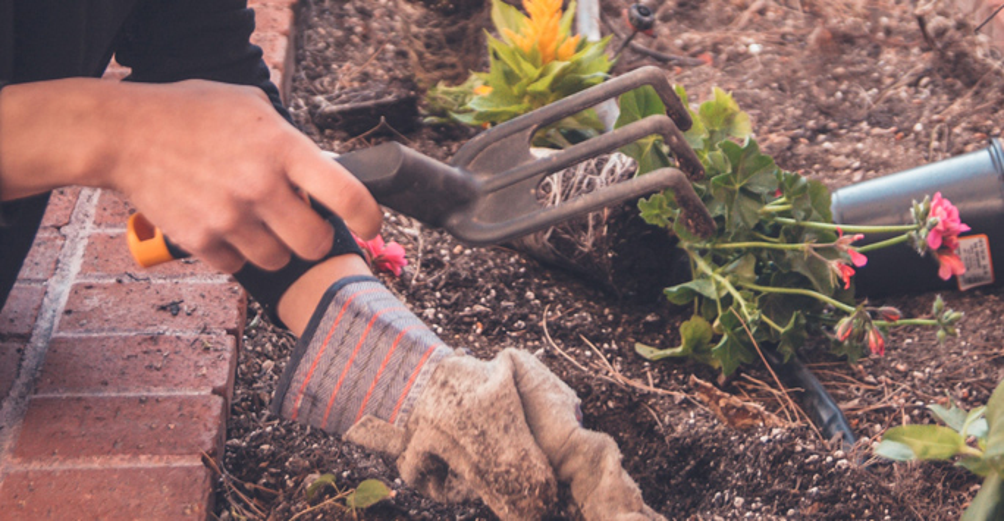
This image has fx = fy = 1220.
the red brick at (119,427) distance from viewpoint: 25.4 inches
